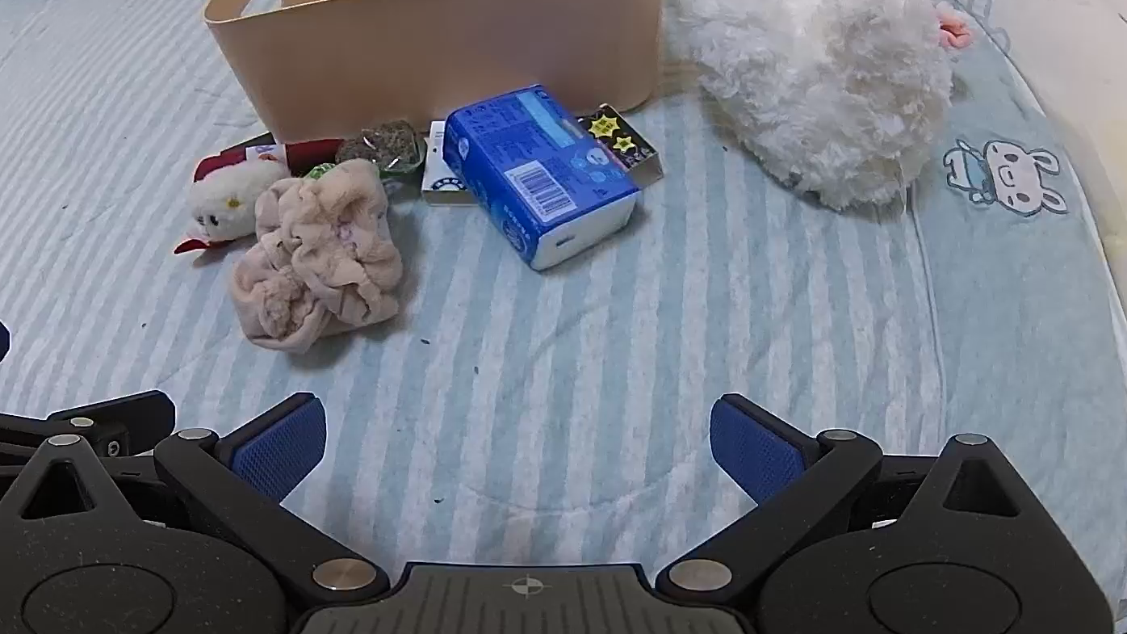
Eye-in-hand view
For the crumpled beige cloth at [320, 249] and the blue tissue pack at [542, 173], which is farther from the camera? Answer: The blue tissue pack is the more distant one.
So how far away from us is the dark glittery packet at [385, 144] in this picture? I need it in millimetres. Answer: Somewhere near 353 mm.
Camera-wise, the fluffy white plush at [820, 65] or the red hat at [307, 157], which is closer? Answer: The fluffy white plush is nearer.
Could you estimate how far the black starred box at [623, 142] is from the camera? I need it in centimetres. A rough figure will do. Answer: Somewhere near 35 cm.
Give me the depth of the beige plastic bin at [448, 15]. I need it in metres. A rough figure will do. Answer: I'd say 0.32 m.
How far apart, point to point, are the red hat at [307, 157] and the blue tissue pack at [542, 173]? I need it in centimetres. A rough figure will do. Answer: Around 15 cm.
